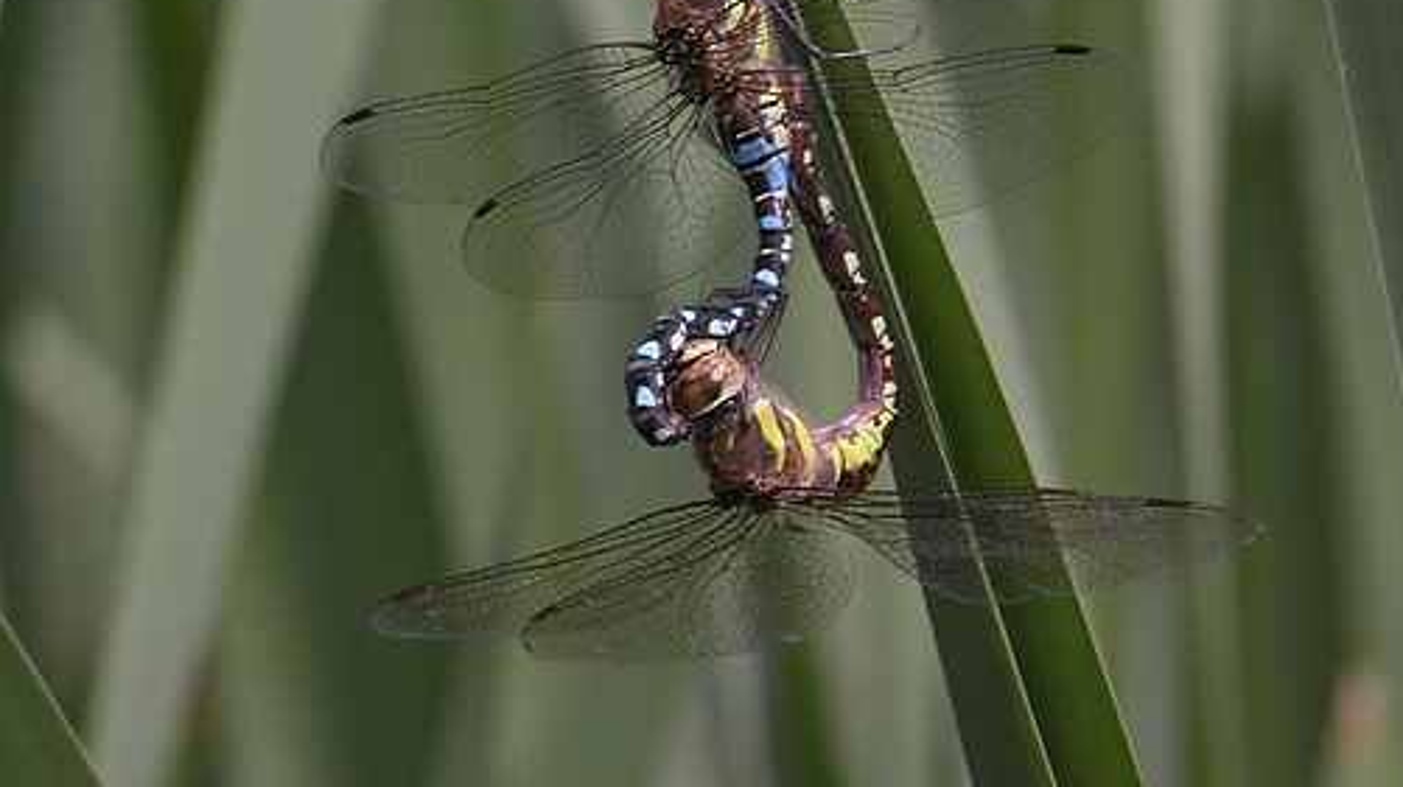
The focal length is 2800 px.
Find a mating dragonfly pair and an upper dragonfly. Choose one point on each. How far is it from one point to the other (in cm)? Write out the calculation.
Mating dragonfly pair: at (701, 365), depth: about 25.4 cm
Upper dragonfly: at (737, 93), depth: about 27.2 cm
Difference in the image plane: about 2.7 cm
Depth difference = 27.2 - 25.4 = 1.8 cm
Straight-line distance = sqrt(difference in the image plane^2 + depth difference^2) = sqrt(2.7^2 + 1.8^2) = 3.2 cm
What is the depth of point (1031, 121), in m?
0.278
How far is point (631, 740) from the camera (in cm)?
28.8
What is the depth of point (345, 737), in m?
0.368
